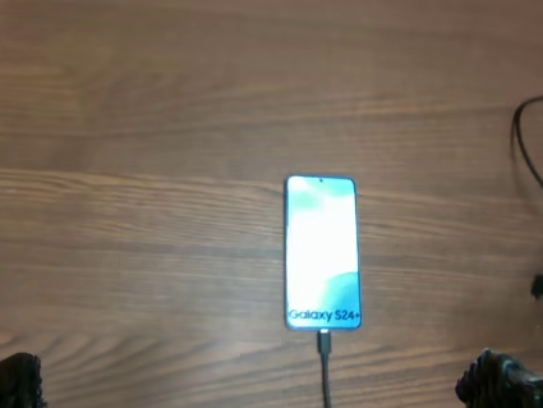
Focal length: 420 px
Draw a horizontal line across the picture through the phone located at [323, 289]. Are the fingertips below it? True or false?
true
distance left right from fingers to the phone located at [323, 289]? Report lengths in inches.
right by 3.2 inches
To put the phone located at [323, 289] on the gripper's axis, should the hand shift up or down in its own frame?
down
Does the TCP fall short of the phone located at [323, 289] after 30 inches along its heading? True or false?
false
